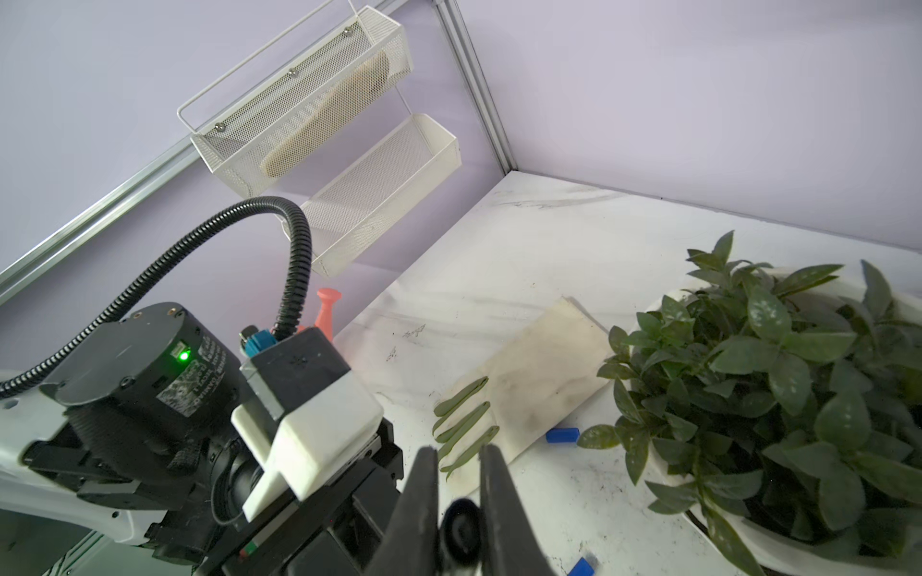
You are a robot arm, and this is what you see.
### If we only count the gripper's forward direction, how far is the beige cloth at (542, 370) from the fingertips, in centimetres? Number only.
24.7

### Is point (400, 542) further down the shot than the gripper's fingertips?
yes

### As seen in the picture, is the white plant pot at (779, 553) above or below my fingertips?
below

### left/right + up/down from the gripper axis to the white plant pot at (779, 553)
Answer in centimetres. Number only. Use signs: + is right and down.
14.7, 8.0

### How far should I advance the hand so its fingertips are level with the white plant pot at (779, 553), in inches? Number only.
0.6

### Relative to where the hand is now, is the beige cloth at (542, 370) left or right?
right

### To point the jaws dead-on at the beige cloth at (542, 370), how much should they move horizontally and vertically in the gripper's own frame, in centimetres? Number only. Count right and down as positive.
11.3, 18.7

